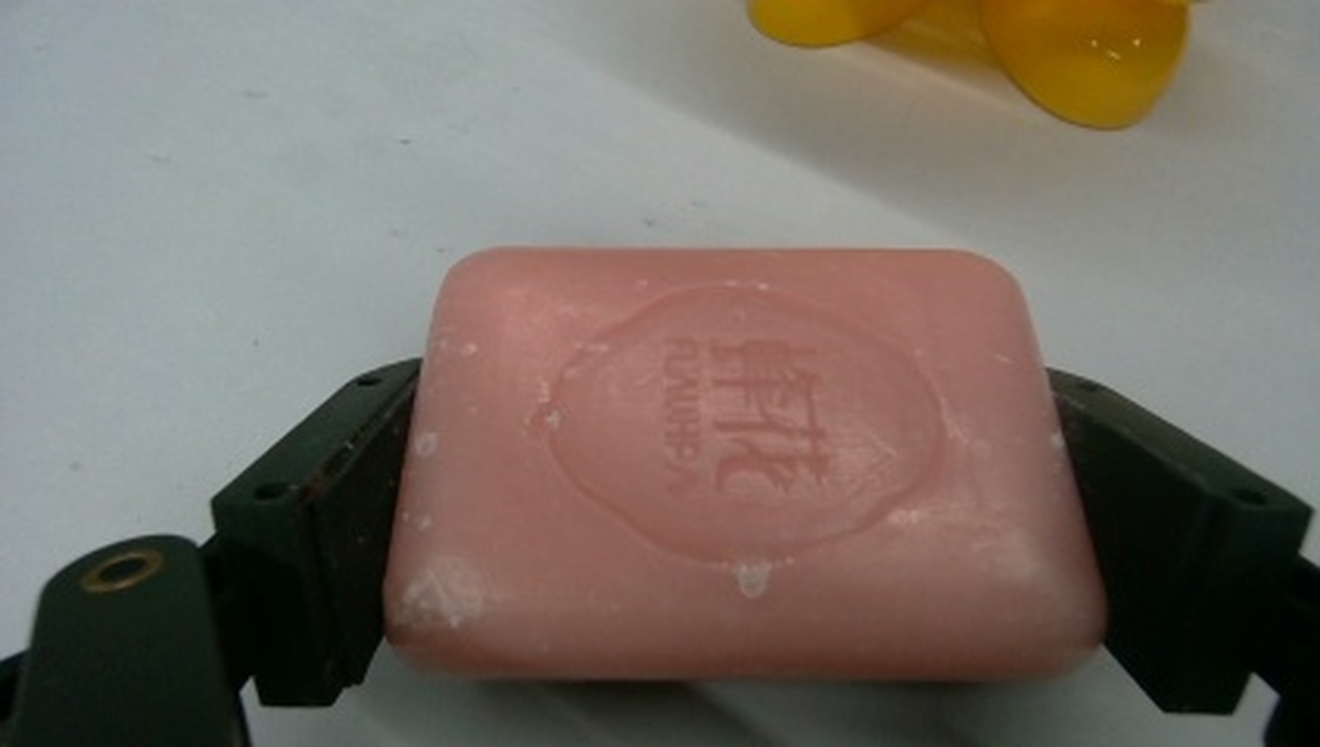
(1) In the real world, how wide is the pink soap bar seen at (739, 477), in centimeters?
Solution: 4.8 cm
